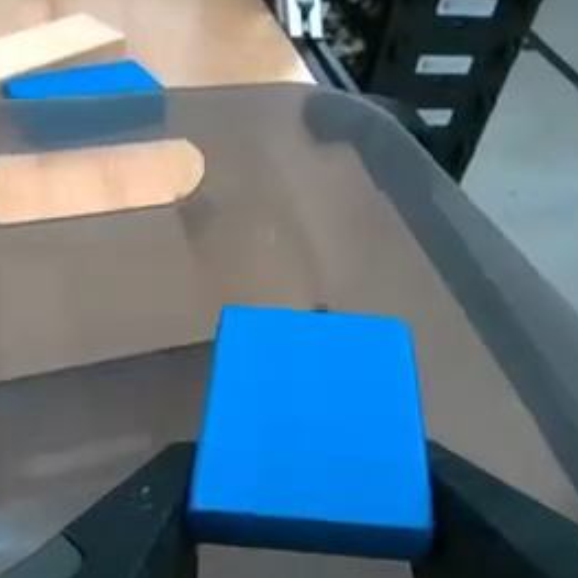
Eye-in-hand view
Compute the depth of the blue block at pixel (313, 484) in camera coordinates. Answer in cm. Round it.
About 9 cm.
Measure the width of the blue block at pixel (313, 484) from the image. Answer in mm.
Close to 30 mm.
